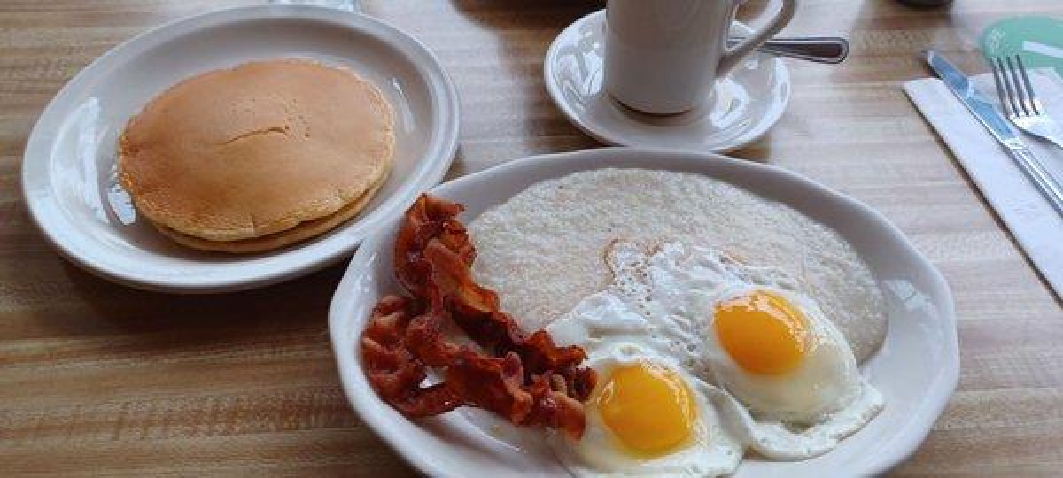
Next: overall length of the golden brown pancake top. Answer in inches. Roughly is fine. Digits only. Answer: 6
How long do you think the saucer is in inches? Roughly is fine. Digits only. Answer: 6
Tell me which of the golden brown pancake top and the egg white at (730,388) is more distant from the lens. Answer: golden brown pancake top
